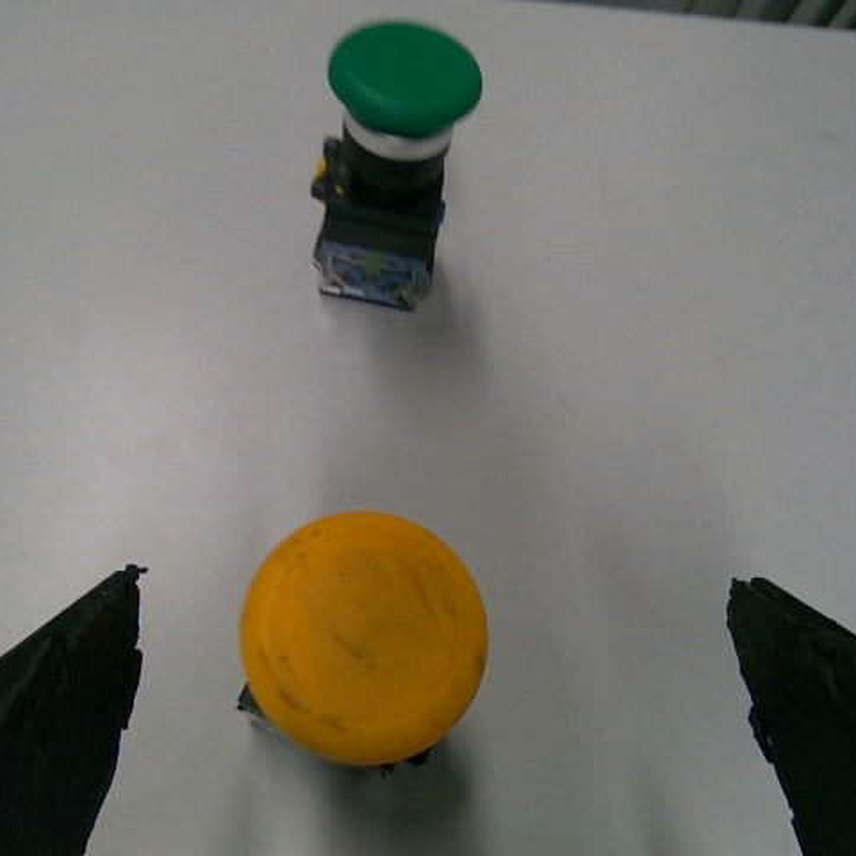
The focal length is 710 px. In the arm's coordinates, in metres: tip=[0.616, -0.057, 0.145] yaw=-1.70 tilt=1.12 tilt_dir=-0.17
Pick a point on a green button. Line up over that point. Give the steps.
Green button: at (403, 79)
Where the gripper would land: (416, 608)
Offset right in the picture ~ -0.001 m
Offset up in the picture ~ 0.129 m
Picture right, in the arm's axes = (cos(yaw), sin(yaw)) = (cos(-1.70), sin(-1.70)) = (-0.129, -0.992)
Picture up, in the arm's axes = (-sin(yaw), cos(yaw)) = (0.992, -0.129)
Move = offset right * picture right + offset up * picture up = -0.001 * (-0.129, -0.992) + 0.129 * (0.992, -0.129) = (0.128, -0.016) m
Target = tip + move = (0.616, -0.057) + (0.128, -0.016) = (0.744, -0.073) m
Distance to move = sqrt(0.128**2 + (-0.016)**2) = 0.129 m
Lined up before moving (within 0.02 m)? 0.129 >= 0.02, so no
